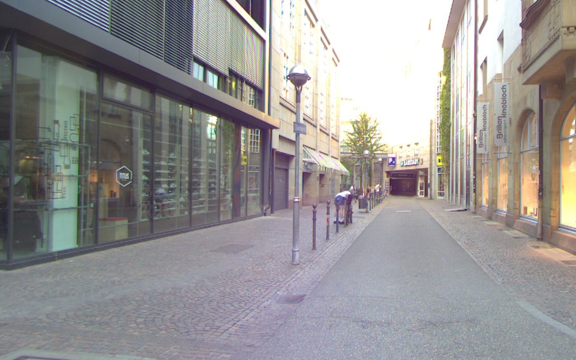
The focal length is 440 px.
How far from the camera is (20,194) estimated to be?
888 centimetres

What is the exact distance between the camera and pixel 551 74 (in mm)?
9743

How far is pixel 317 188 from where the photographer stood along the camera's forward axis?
3711 cm

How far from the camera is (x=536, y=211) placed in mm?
11148

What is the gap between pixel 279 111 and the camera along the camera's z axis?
2325cm

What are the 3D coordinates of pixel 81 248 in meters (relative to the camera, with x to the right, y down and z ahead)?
(-4.12, 1.33, 9.37)

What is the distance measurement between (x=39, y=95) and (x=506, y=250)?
9976 millimetres

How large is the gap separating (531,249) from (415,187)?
156 ft

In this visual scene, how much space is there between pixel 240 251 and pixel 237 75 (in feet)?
30.8

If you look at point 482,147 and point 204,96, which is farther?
point 482,147

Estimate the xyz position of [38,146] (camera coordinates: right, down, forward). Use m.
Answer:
(-4.68, -0.61, 8.89)

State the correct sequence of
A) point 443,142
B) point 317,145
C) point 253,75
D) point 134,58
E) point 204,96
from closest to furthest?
1. point 134,58
2. point 204,96
3. point 253,75
4. point 317,145
5. point 443,142

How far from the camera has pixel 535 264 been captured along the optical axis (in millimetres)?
7586

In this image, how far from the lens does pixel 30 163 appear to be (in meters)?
8.68

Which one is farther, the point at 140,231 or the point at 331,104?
the point at 331,104

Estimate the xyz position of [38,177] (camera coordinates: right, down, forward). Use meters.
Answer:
(-4.71, -0.04, 8.93)

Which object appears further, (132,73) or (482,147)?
(482,147)

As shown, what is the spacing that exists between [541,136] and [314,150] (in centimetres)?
2037

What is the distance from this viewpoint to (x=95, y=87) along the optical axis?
31.8 feet

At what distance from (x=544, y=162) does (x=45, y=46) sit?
37.6 ft

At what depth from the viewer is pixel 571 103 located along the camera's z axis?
375 inches

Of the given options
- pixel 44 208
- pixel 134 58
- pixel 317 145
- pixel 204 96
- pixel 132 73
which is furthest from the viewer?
pixel 317 145

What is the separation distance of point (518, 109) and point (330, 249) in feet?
26.5
